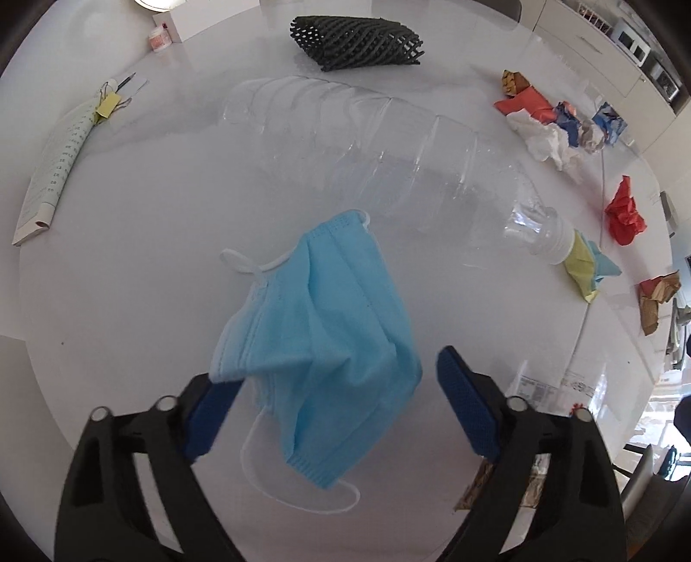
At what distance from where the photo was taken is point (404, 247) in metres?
0.15

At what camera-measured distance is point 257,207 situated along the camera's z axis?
16.3 centimetres

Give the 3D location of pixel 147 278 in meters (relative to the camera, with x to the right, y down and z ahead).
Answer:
(-0.136, -0.003, 0.152)

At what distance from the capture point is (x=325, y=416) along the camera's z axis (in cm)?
9.0

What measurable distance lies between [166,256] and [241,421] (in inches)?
4.66

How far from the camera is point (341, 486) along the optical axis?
120 mm

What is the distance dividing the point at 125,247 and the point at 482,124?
1.055 ft

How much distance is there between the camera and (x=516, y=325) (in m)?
0.14

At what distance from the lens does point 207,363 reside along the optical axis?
13.8 cm

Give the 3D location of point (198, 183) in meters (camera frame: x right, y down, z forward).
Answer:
(-0.106, -0.073, 0.169)

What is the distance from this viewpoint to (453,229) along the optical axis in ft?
0.52

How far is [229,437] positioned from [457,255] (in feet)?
0.58

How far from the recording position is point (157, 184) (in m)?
0.17

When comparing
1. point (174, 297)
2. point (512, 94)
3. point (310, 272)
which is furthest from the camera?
point (512, 94)

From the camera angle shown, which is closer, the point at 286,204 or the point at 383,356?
the point at 383,356

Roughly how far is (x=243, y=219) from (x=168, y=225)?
62mm

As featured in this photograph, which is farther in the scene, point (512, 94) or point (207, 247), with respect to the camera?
point (512, 94)

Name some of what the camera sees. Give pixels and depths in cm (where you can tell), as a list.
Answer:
- clear plastic bottle (380, 156)
- crumpled blue face mask (328, 329): 8.3 cm
- white round table (130, 268): 15.3 cm
- booklet (56, 160)
